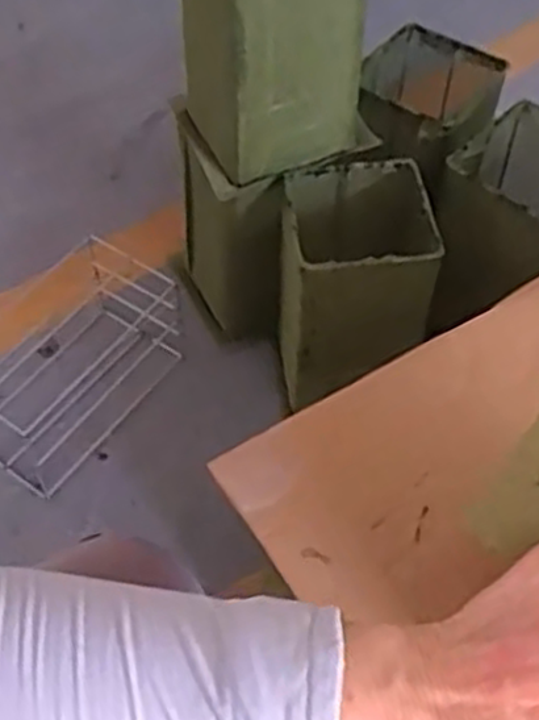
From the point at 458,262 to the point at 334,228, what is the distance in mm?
134

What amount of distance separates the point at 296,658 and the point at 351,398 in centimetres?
34.9

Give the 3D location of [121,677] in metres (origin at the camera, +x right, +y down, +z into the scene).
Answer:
(-0.059, 0.126, 0.358)

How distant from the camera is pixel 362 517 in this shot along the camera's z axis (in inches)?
24.60

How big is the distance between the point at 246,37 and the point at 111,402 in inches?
16.77

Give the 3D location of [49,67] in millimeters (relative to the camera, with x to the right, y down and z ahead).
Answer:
(-363, -479, 1486)

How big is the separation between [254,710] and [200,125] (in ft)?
2.43

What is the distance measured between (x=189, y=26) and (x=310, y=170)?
18.9cm

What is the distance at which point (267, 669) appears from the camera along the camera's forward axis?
0.34 m

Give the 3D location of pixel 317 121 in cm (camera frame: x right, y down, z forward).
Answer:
(4.8, -25.0, 97.2)

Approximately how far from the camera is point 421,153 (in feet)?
3.37

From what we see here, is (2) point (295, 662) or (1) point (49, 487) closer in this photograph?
(2) point (295, 662)

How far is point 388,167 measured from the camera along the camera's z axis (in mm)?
978

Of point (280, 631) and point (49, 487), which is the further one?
point (49, 487)

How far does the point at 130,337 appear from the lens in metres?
1.08

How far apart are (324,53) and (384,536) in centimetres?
50.2

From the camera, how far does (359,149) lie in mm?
978

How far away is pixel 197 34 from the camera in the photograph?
92.2 cm

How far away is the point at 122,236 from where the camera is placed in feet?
4.02

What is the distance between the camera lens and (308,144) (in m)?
0.97
